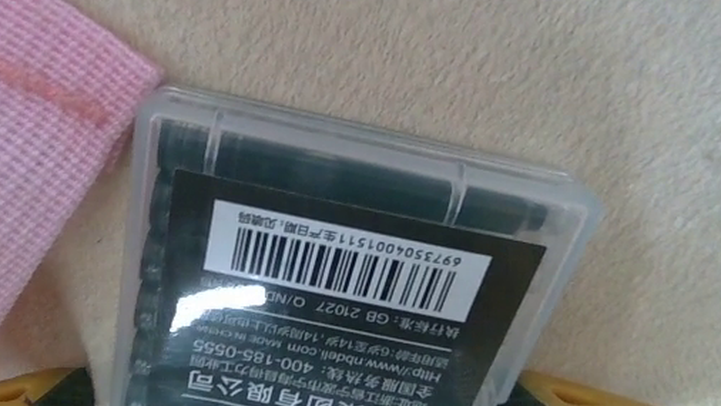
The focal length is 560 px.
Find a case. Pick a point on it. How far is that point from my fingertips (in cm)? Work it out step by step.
Where the fingertips would meet: pixel (290, 394), depth ~ 9.4 cm
Case: pixel (341, 287), depth ~ 6.9 cm
Forward = object depth - fingertip depth = 6.9 - 9.4 = -2.5 cm
Right of the fingertips ~ 0.6 cm
Down from the fingertips ~ -2.2 cm
Distance = sqrt(forward**2 + right**2 + down**2) = sqrt((-2.5)**2 + 0.6**2 + (-2.2)**2) = 3.4 cm
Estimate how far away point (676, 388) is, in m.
0.09
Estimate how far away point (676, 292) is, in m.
0.08
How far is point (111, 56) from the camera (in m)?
0.07
